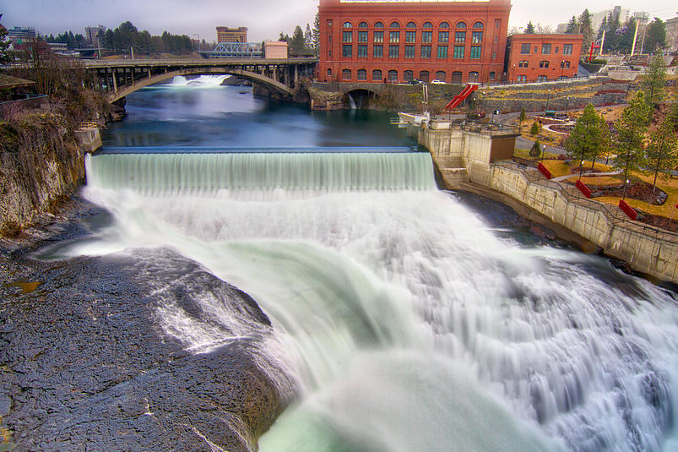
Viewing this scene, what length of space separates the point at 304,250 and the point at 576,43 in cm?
6216

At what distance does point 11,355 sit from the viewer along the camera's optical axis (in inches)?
507

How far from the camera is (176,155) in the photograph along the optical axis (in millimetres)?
28623

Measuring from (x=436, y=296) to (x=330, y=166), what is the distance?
13762 millimetres

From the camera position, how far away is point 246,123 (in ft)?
169

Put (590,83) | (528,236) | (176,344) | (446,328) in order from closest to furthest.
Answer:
(176,344) < (446,328) < (528,236) < (590,83)

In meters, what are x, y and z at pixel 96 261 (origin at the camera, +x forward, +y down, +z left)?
(18.76, 1.42, 9.74)

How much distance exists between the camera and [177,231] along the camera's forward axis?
2282 centimetres

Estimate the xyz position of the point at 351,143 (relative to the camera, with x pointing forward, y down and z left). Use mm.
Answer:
(39462, -7102, -1098)

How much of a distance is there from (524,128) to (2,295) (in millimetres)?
39537

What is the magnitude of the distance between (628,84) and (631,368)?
61189 mm

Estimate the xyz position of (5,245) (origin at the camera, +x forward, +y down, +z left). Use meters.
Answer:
(19.40, 0.80, 13.83)

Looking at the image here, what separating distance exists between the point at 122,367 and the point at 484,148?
2453 centimetres

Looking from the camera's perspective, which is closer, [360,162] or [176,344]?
[176,344]

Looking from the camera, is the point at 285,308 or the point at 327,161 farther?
the point at 327,161

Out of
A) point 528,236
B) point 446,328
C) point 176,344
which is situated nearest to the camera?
point 176,344

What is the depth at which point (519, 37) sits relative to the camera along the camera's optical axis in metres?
64.0

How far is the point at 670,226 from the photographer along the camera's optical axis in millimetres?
20071

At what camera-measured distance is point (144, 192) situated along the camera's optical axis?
2698 cm

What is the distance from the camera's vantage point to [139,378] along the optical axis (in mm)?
11981

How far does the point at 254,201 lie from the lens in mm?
26277

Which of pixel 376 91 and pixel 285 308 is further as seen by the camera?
pixel 376 91

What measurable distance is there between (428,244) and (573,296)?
681 centimetres
